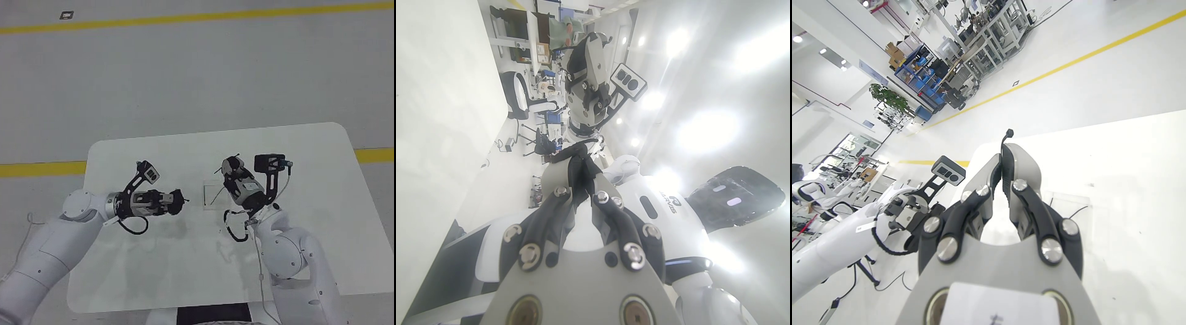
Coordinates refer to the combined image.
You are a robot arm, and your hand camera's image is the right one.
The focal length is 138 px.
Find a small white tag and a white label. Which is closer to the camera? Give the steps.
Small white tag: pixel (864, 227), depth: about 25.5 cm
White label: pixel (1004, 302), depth: about 4.4 cm
Depths: 4.4 < 25.5
Answer: white label
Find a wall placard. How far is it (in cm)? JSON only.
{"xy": [872, 72], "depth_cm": 408.1}
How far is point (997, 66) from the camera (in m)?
3.530
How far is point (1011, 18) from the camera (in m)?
3.221
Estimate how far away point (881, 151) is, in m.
5.395
